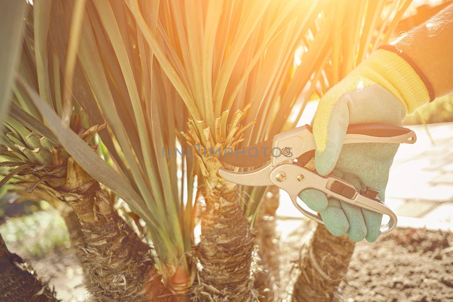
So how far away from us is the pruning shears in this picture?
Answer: 0.317 m
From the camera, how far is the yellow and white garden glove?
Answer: 0.330 m
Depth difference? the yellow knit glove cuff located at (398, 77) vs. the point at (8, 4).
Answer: 0.192 m
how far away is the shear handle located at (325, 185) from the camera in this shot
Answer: 0.317 m
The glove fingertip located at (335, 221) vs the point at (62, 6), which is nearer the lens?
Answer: the point at (62, 6)
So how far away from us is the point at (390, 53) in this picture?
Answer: 0.325 m
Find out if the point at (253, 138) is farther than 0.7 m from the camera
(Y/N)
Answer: N
